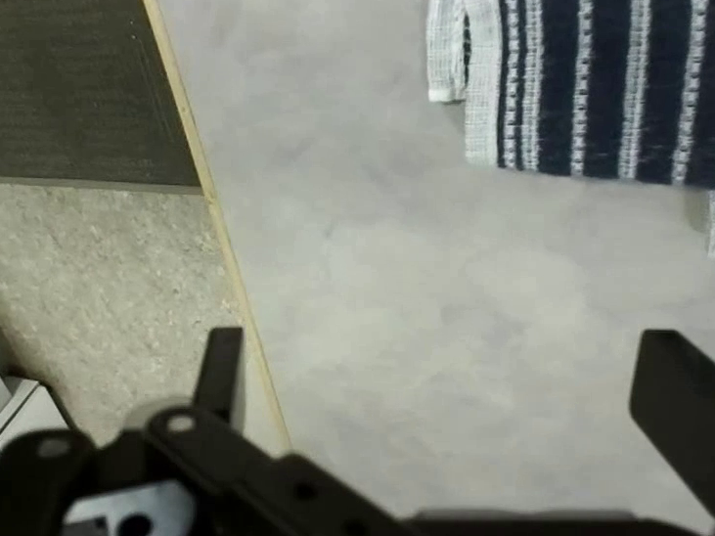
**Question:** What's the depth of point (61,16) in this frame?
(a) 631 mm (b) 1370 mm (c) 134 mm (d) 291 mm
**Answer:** (b) 1370 mm

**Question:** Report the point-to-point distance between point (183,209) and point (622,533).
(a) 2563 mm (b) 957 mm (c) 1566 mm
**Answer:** (c) 1566 mm

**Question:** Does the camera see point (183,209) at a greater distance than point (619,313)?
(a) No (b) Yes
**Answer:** (b) Yes

